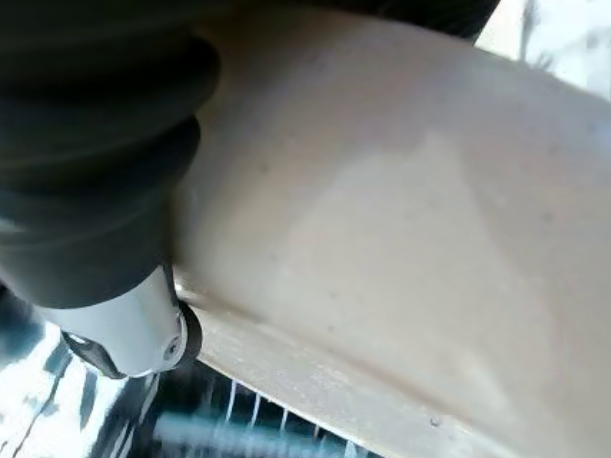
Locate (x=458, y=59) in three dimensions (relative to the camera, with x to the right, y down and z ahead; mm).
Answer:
(19, -21, 61)

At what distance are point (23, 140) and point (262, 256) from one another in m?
0.04

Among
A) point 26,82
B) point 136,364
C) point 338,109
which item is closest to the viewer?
point 26,82

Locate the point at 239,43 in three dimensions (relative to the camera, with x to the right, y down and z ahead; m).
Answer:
(-0.009, -0.025, 0.063)

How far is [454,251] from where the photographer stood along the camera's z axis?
0.233ft

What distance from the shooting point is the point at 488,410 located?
8.2cm

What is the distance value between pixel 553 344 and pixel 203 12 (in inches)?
2.57

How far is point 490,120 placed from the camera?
6.3 cm

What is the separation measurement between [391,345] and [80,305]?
0.189 ft

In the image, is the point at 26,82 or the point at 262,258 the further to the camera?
the point at 262,258

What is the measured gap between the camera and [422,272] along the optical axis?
0.246ft

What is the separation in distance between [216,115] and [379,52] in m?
0.02

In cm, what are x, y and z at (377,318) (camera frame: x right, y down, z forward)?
(1.3, 1.7, 8.4)

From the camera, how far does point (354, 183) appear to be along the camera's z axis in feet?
0.22

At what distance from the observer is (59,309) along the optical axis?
3.01 inches

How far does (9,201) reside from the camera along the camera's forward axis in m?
0.05

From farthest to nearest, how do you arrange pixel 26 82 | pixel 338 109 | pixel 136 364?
pixel 136 364
pixel 338 109
pixel 26 82

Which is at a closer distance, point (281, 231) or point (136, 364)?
point (281, 231)

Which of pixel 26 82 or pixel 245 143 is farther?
pixel 245 143

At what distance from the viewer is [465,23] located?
3.68 inches

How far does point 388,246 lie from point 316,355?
39mm

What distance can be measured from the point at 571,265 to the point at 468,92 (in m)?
0.03

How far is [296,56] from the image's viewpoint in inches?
2.48
